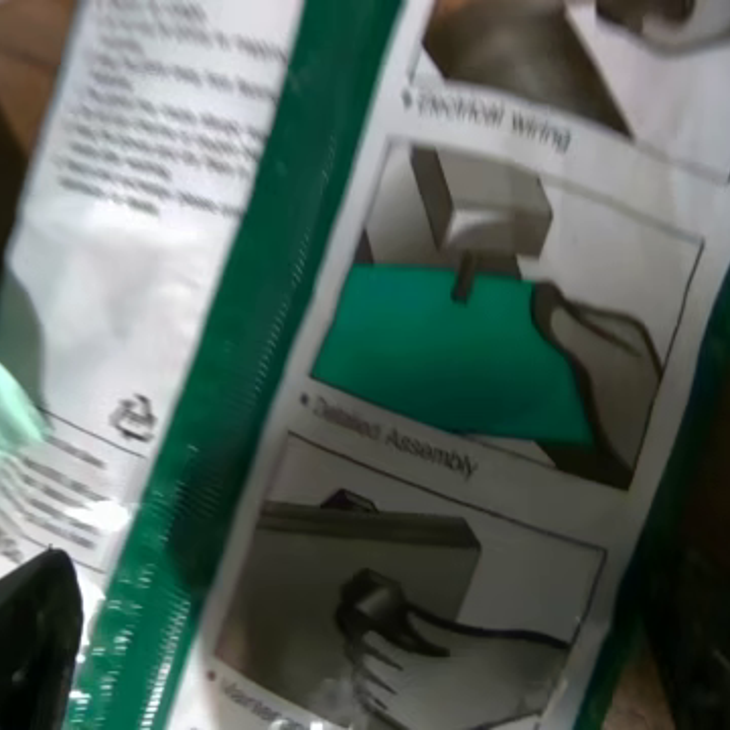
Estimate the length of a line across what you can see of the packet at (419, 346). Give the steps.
Physical size ~ 12.9 cm
Edges: (18, 221), (695, 433)
Size in pixels = sqrt((695 - 18)**2 + (433 - 221)**2) = 709 px
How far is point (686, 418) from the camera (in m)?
0.094
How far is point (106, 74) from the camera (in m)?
0.128
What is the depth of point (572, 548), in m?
0.093
